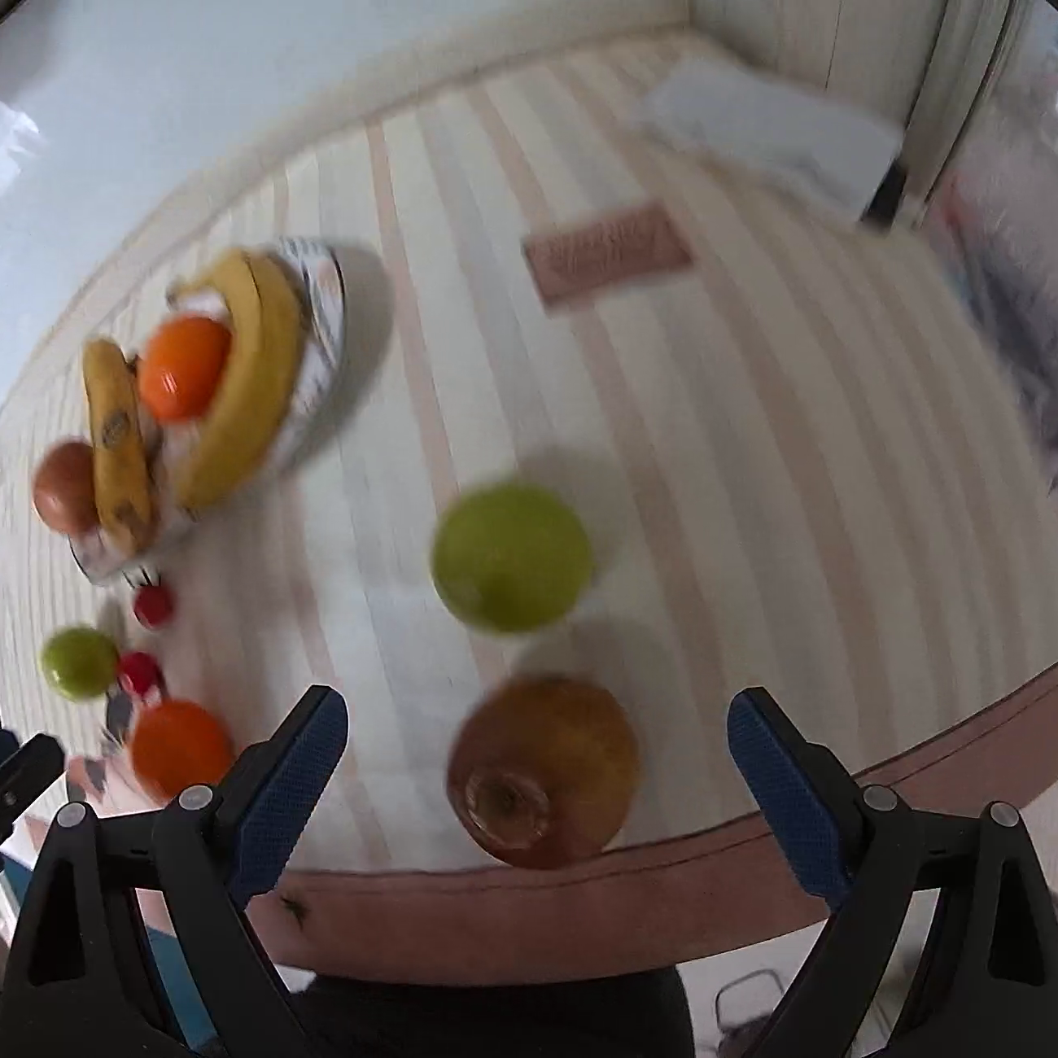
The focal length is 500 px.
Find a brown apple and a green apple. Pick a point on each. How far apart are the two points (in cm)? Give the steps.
Brown apple: pixel (544, 770), depth ≈ 13.6 cm
Green apple: pixel (511, 556), depth ≈ 14.5 cm
Difference across the image ≈ 6.3 cm
Depth difference = 14.5 - 13.6 = 0.9 cm
Total distance = √(difference across the image² + depth difference²) = √(6.3² + 0.9²) = 6.4 cm
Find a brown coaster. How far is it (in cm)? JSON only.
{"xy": [609, 249], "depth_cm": 20.8}
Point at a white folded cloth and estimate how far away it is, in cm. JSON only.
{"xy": [776, 155], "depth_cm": 17.7}
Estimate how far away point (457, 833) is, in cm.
19.5
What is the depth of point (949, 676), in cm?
15.5
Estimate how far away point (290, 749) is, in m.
0.081
